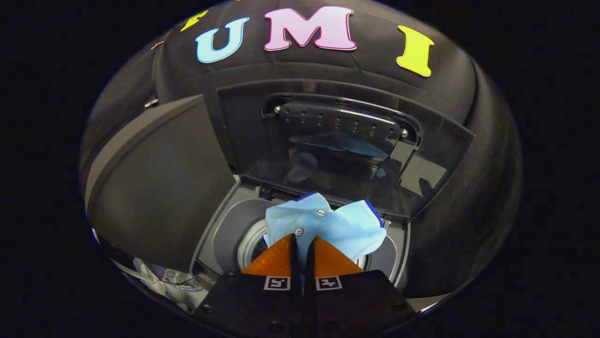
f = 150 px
Is there a washing machine in view?
Yes.
